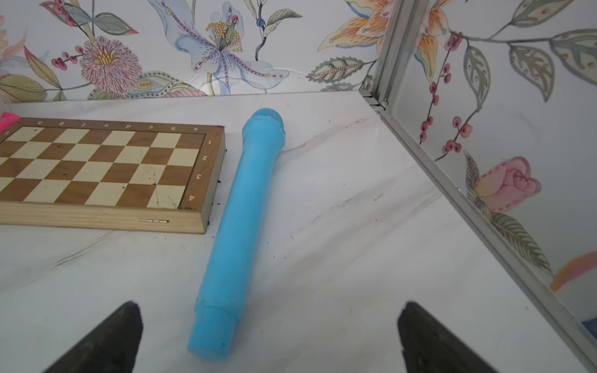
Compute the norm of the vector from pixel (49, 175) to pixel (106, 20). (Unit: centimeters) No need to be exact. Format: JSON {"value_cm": 26}
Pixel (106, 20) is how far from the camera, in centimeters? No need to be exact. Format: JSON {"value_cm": 35}
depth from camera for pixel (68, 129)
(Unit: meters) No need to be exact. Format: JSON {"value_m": 0.27}
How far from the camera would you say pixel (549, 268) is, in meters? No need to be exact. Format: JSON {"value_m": 0.29}
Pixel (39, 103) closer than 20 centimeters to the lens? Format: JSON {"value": false}
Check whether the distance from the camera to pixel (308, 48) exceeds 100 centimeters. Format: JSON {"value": false}
